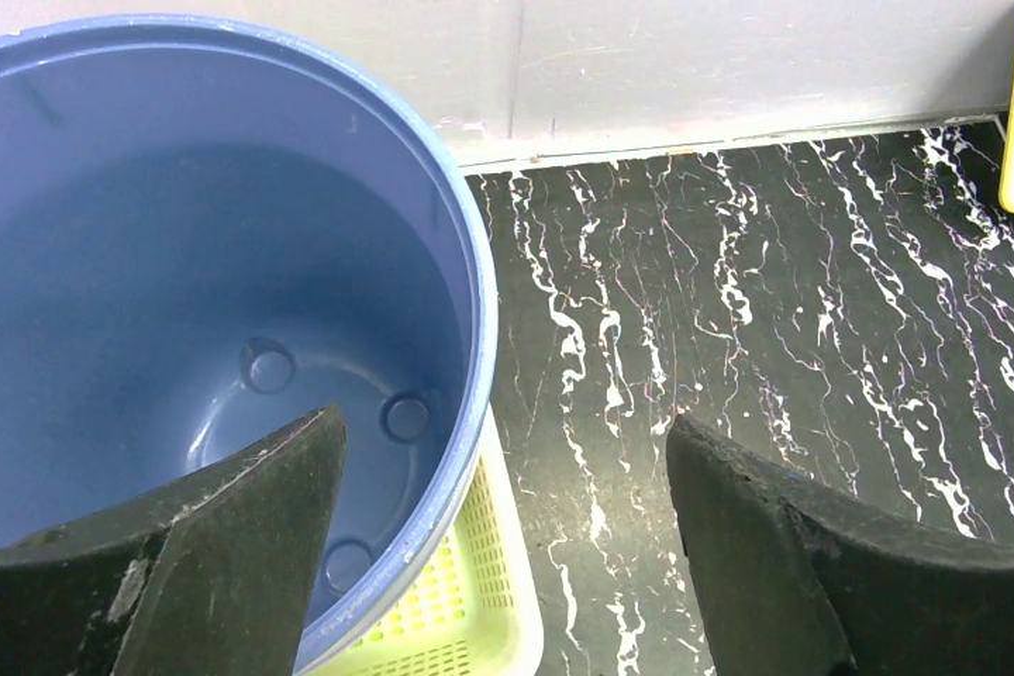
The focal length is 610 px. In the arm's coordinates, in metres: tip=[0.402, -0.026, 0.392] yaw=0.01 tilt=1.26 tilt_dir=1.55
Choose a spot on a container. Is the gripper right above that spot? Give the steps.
Container: at (461, 630)
Spot straight below the gripper: (472, 532)
Gap right in the image ≈ -0.006 m
Gap up in the image ≈ -0.065 m
Image right, in the arm's axes = (cos(yaw), sin(yaw)) = (cos(0.01), sin(0.01)) = (1.000, 0.010)
Image up, in the arm's axes = (-sin(yaw), cos(yaw)) = (-0.010, 1.000)
Move = gap right · image right + gap up · image up = -0.006 · (1.000, 0.010) + (-0.065) · (-0.010, 1.000) = (-0.005, -0.065) m
New position = tip + move = (0.402, -0.026) + (-0.005, -0.065) = (0.397, -0.091) m
Length of the move = √((-0.005)² + (-0.065)²) = 0.065 m
Lined up (within 0.02 m)? 0.065 ≥ 0.02, so no
